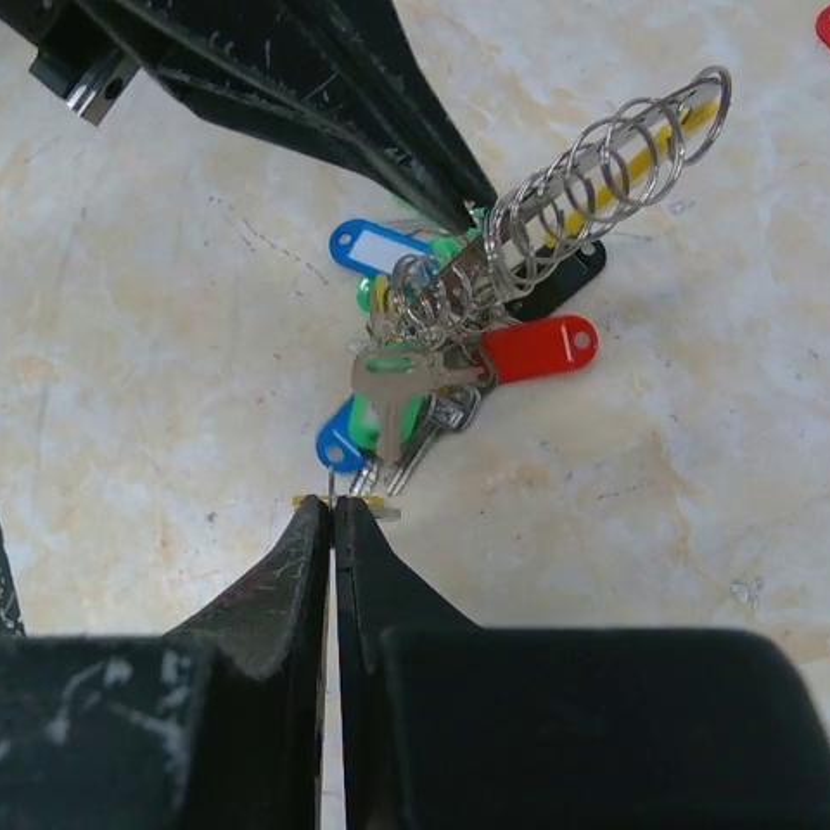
(1) How far is the red tag located at (554, 344) from my fingertips in cm? Number only.
Solution: 14.4
